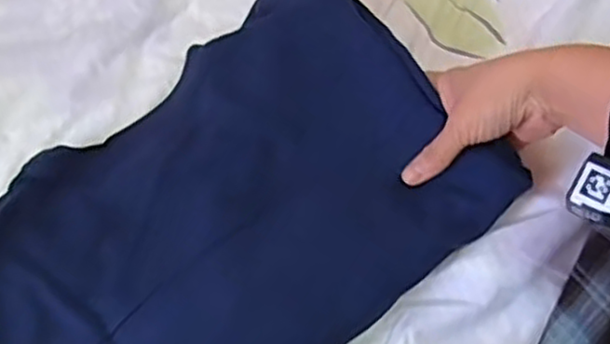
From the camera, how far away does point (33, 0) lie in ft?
1.89

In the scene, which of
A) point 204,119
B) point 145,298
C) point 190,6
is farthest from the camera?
point 190,6

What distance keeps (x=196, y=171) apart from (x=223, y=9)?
14.3cm

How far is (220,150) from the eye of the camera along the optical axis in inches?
19.84

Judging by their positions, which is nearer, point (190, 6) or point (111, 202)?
point (111, 202)

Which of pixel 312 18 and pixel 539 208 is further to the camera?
pixel 312 18

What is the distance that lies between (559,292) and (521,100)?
13.8 cm

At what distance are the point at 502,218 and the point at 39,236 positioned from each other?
1.024ft

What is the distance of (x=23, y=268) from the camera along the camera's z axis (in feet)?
1.58

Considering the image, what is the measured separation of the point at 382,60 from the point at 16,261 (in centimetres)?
28.1

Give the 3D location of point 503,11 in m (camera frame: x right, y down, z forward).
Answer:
(0.155, -0.123, 0.546)

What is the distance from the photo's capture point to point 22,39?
567 mm

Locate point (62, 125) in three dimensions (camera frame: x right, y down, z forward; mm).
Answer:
(-177, -34, 544)

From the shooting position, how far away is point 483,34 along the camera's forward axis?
0.54m

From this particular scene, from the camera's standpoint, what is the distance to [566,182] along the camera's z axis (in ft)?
1.55

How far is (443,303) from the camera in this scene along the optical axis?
1.549 ft

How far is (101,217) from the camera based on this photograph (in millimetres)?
495

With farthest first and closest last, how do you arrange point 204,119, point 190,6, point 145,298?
1. point 190,6
2. point 204,119
3. point 145,298

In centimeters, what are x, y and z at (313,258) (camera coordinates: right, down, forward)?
(0.7, 5.8, 47.0)

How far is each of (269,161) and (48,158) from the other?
15.4 centimetres

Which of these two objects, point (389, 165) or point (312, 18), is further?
point (312, 18)

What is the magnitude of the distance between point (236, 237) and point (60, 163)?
0.452 ft

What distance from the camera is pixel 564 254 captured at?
1.562 ft
